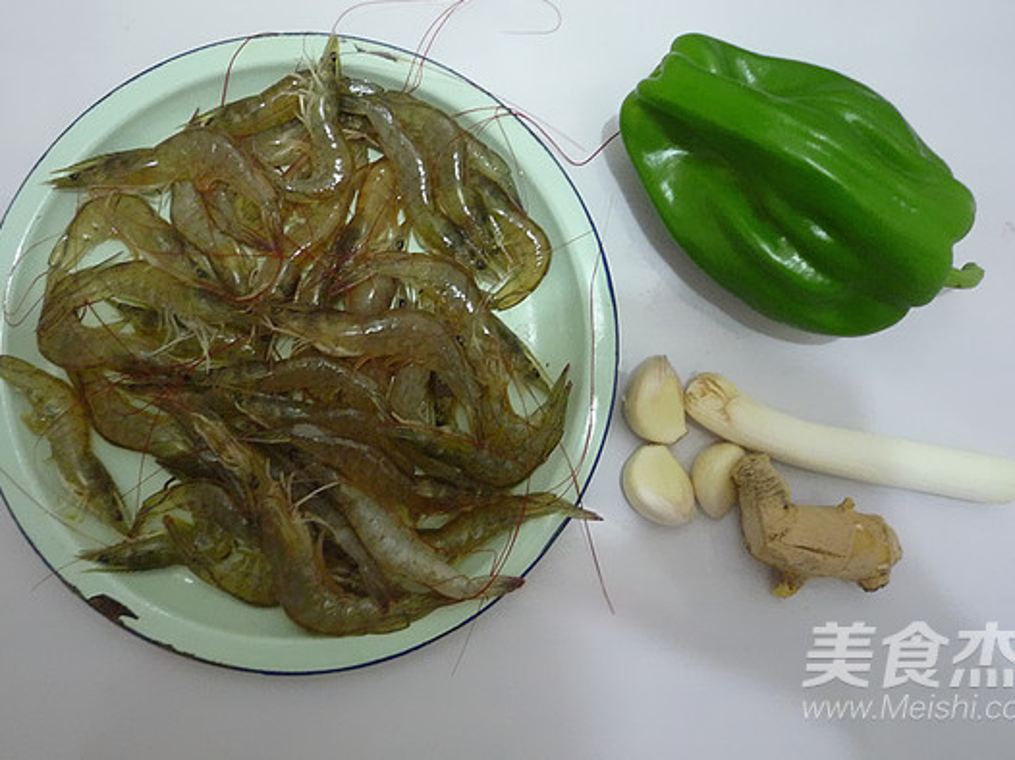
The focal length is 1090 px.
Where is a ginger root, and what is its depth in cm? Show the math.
Pixel: (809, 533)
Opposite edges: (738, 496), (888, 573)
Apparent size = sqrt((888 - 738)^2 + (573 - 496)^2) = 169 px
Real size ≈ 5.8 cm
Distance from the camera = focal length * real size / apparent size = 1090 * 5.8 / 169 = 37.4 cm
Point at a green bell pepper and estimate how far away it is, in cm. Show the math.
Pixel: (797, 186)
Opposite edges: (639, 85), (963, 286)
Apparent size = sqrt((963 - 639)^2 + (286 - 85)^2) = 381 px
Real size ≈ 12.8 cm
Distance from the camera = focal length * real size / apparent size = 1090 * 12.8 / 381 = 36.6 cm
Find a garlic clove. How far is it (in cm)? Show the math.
Pixel: (655, 402)
Opposite edges: (649, 357), (660, 442)
Apparent size = sqrt((660 - 649)^2 + (442 - 357)^2) = 86 px
Real size ≈ 3.0 cm
Distance from the camera = focal length * real size / apparent size = 1090 * 3.0 / 86 = 38.0 cm
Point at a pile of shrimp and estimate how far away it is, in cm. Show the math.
Pixel: (301, 350)
Opposite edges: (192, 124), (429, 610)
Apparent size = sqrt((429 - 192)^2 + (610 - 124)^2) = 541 px
Real size ≈ 18.0 cm
Distance from the camera = focal length * real size / apparent size = 1090 * 18.0 / 541 = 36.3 cm
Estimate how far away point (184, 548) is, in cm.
35.3
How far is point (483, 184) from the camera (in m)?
0.376
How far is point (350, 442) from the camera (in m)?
0.355
